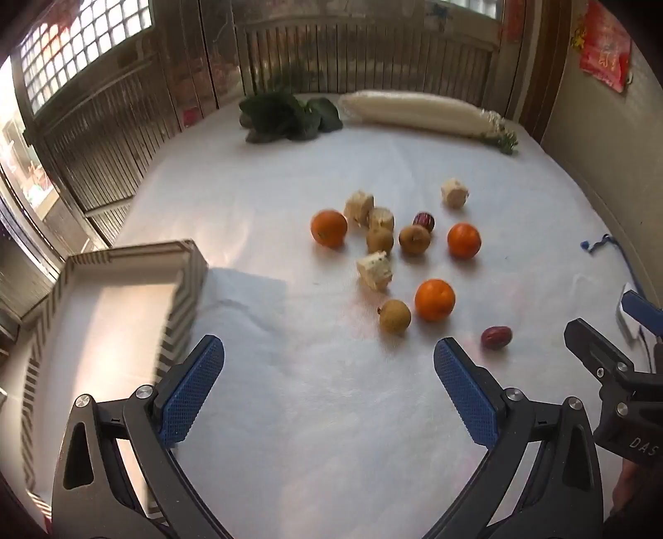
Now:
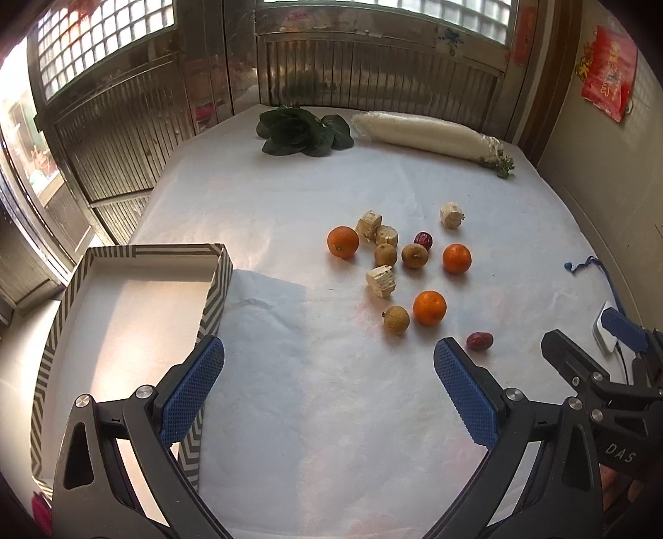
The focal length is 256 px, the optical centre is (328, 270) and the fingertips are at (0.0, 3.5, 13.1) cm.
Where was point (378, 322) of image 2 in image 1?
[373, 320]
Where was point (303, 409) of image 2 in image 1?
[282, 425]
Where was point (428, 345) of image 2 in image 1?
[432, 345]
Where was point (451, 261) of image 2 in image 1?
[457, 244]
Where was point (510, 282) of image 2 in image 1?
[525, 266]
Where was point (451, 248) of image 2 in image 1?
[456, 229]
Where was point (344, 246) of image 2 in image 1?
[329, 232]
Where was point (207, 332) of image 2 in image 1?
[174, 340]
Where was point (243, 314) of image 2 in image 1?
[216, 317]
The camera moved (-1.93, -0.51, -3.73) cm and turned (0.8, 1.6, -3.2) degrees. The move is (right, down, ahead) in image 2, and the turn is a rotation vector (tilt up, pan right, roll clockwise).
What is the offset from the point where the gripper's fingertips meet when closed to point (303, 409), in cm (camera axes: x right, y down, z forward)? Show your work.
Match in image 1: (282, 425)
Lens distortion: too large to triangulate
Depth ≈ 18.0 cm
Right of the camera ≈ -1.9 cm
Down from the camera ≈ 10.9 cm
Offset = (right, down, depth) - fingertips = (-1.9, 10.9, 18.0) - (0.0, 3.5, 13.1) = (-1.9, 7.4, 4.9) cm
Would closing now pinch that exact spot? no
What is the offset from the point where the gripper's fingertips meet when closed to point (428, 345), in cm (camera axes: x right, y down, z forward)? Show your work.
Match in image 1: (432, 345)
Lens distortion: too large to triangulate
Depth ≈ 21.3 cm
Right of the camera ≈ 9.1 cm
Down from the camera ≈ 6.8 cm
Offset = (right, down, depth) - fingertips = (9.1, 6.8, 21.3) - (0.0, 3.5, 13.1) = (9.1, 3.3, 8.2) cm
Would closing now pinch that exact spot? no
